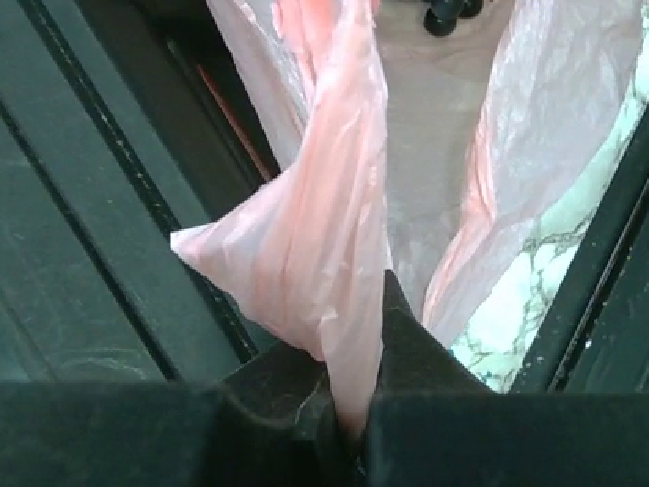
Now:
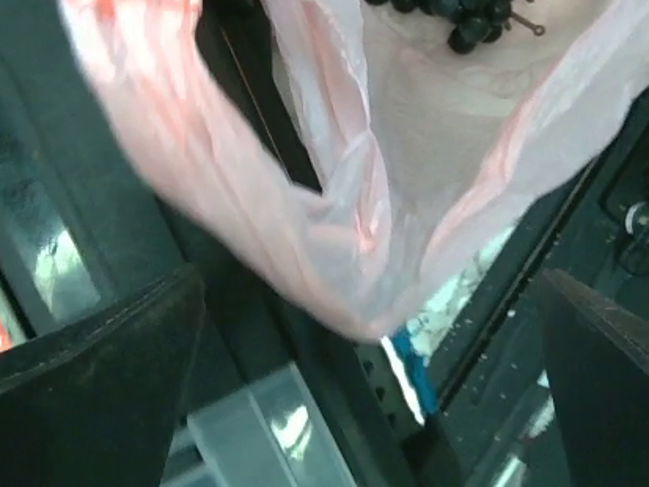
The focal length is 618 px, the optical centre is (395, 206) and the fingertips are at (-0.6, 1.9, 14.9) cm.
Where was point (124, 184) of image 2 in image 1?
[68, 273]
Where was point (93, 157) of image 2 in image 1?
[25, 245]
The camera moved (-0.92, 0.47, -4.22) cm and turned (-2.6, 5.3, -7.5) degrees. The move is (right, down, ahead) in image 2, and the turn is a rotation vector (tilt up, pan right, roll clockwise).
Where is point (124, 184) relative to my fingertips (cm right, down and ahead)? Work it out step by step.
In image 1: (68, 273)
Lens distortion: small
Without the rotation = (68, 273) rotated by (2.6, -5.3, 7.5) degrees = (-13, 198)
Disparity in x = -13 - 124 = -137 px
Pixels from centre = -13 - 395 = -408 px
Depth = (focal length · move right - pixels from centre · move ahead) / disparity = (618 · (-0.92) - (-408) · (-4.22)) / (-137) = (-568.56 - 1721.76) / (-137) = -2290.32 / (-137) = 16.7 cm
Right of the camera = (x - centre x) · depth / focal length = (124 - 395) · 16.7 / 618 = -7.3 cm
Down from the camera = (y - centre y) · depth / focal length = (184 - 206) · 16.7 / 618 = -0.6 cm
Offset = (right, down, depth) - fingertips = (-7.3, -0.6, 16.7) - (-0.6, 1.9, 14.9) = (-6.7, -2.5, 1.8) cm
Between the fingers? no
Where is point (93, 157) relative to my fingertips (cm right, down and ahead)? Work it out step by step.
In image 1: (25, 245)
Lens distortion: small
Without the rotation = (25, 245) rotated by (2.6, -5.3, 7.5) degrees = (-58, 163)
Disparity in x = -58 - 93 = -151 px
Pixels from centre = -58 - 395 = -453 px
Depth = (focal length · move right - pixels from centre · move ahead) / disparity = (618 · (-0.92) - (-453) · (-4.22)) / (-151) = (-568.56 - 1911.66) / (-151) = -2480.22 / (-151) = 16.4 cm
Right of the camera = (x - centre x) · depth / focal length = (93 - 395) · 16.4 / 618 = -8.0 cm
Down from the camera = (y - centre y) · depth / focal length = (157 - 206) · 16.4 / 618 = -1.3 cm
Offset = (right, down, depth) - fingertips = (-8.0, -1.3, 16.4) - (-0.6, 1.9, 14.9) = (-7.4, -3.2, 1.5) cm
Between the fingers? no
